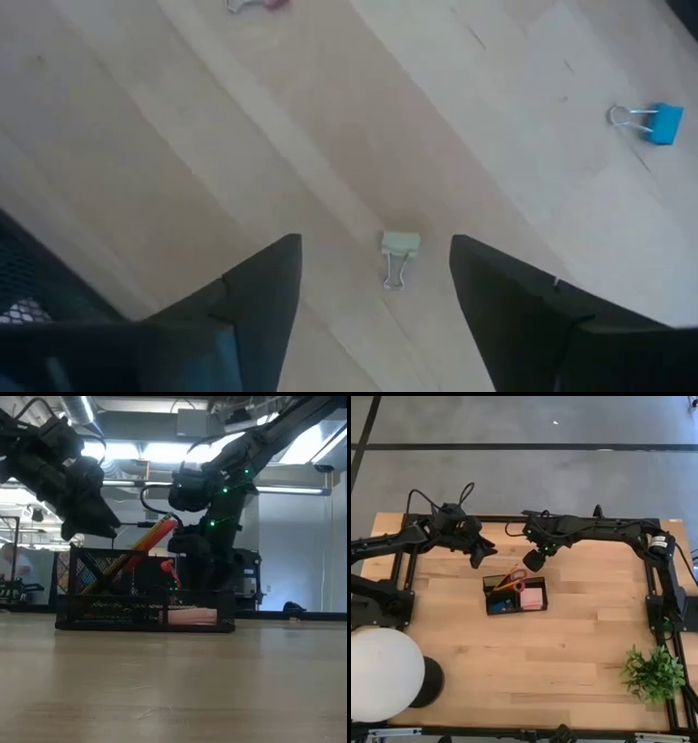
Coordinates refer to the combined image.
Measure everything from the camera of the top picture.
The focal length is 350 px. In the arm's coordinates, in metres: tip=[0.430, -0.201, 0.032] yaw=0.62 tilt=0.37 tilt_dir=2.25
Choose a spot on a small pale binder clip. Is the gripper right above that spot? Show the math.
Small pale binder clip: at (400, 241)
Where the gripper would land: (375, 238)
Error right in the picture ≈ 0.011 m
Error up in the picture ≈ -0.002 m
Picture right, in the arm's axes = (cos(yaw), sin(yaw)) = (cos(0.62), sin(0.62)) = (0.814, 0.581)
Picture up, in the arm's axes = (-sin(yaw), cos(yaw)) = (-0.581, 0.814)
Move = error right × picture right + error up × picture up = 0.011 × (0.814, 0.581) + (-0.002) × (-0.581, 0.814) = (0.010, 0.005) m
Goal = tip + move = (0.430, -0.201) + (0.010, 0.005) = (0.440, -0.196) m
Distance to move = √(0.010² + 0.005²) = 0.011 m
Lined up (within 0.02 m)? 0.011 < 0.02, so yes
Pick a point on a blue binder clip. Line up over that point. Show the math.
Blue binder clip: at (649, 123)
Where the gripper would land: (375, 238)
Error right in the picture ≈ 0.113 m
Error up in the picture ≈ 0.047 m
Picture right, in the arm's axes = (cos(yaw), sin(yaw)) = (cos(0.62), sin(0.62)) = (0.814, 0.581)
Picture up, in the arm's axes = (-sin(yaw), cos(yaw)) = (-0.581, 0.814)
Move = error right × picture right + error up × picture up = 0.113 × (0.814, 0.581) + 0.047 × (-0.581, 0.814) = (0.065, 0.104) m
Goal = tip + move = (0.430, -0.201) + (0.065, 0.104) = (0.495, -0.097) m
Distance to move = √(0.065² + 0.104²) = 0.123 m
Lined up to begin with (within 0.02 m)? 0.123 ≥ 0.02, so no
